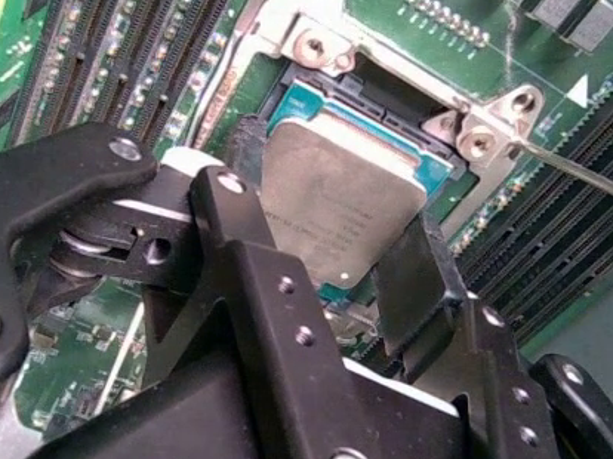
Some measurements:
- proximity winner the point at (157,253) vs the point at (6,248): The point at (6,248).
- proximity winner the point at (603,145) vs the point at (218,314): The point at (218,314).
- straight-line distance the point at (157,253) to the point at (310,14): 2.4 in.
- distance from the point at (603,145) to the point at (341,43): 2.8 in.
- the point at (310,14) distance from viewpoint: 5.0 in.
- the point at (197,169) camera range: 4.7 in.
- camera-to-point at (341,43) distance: 5.1 in.
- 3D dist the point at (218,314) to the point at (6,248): 1.2 in.
